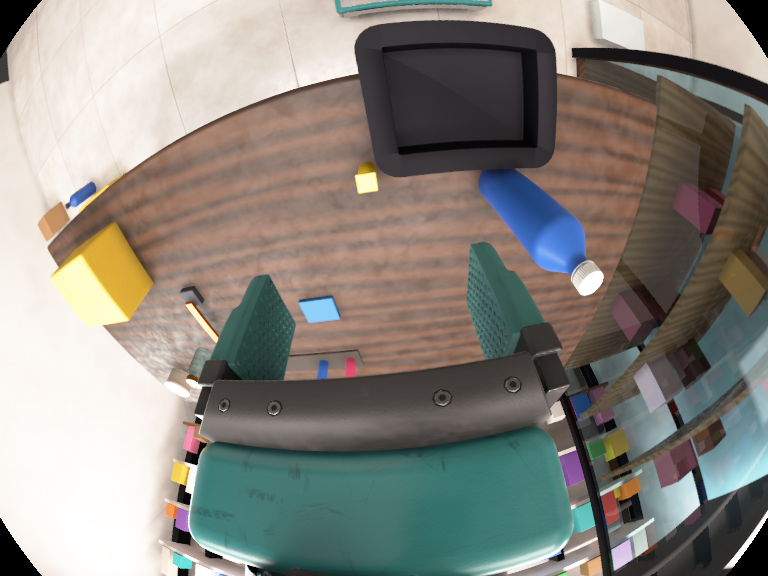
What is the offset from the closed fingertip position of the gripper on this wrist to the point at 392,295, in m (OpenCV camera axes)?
(0.024, 0.016, 0.450)

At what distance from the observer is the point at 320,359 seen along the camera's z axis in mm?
726

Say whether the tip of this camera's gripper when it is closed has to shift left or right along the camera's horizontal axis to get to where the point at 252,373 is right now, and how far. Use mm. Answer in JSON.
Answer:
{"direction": "left", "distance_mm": 46}

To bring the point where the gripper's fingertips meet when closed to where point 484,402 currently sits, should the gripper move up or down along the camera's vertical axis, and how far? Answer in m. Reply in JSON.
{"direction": "down", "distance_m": 0.026}

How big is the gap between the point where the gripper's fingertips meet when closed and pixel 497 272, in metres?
0.060

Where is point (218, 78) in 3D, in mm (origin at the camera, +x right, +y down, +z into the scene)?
(-709, -898, 751)

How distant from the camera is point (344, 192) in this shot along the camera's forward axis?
16.63 inches

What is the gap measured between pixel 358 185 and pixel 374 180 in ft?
0.076

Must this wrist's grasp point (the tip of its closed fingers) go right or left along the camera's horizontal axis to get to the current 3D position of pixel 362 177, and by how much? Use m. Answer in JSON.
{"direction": "left", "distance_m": 0.023}

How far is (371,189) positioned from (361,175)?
2.5 cm

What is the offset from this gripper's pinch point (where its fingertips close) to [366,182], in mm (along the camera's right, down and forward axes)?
(-18, -144, 218)

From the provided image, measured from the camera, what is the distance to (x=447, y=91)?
311 millimetres

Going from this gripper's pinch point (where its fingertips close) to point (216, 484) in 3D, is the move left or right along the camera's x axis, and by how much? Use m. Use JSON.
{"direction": "left", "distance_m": 0.036}

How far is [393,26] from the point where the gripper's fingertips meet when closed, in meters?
0.329

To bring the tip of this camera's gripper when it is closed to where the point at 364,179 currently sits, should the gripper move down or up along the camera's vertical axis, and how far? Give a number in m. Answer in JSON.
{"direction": "up", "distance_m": 0.148}

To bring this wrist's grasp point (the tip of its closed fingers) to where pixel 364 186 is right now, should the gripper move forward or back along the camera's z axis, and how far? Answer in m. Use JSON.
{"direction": "forward", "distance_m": 0.222}

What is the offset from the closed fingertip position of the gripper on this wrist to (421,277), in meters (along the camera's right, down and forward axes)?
(0.083, -0.022, 0.419)

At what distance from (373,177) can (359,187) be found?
24mm

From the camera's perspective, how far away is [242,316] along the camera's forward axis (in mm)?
101

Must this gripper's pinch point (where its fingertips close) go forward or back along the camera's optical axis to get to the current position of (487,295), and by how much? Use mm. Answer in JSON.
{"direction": "back", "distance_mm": 32}
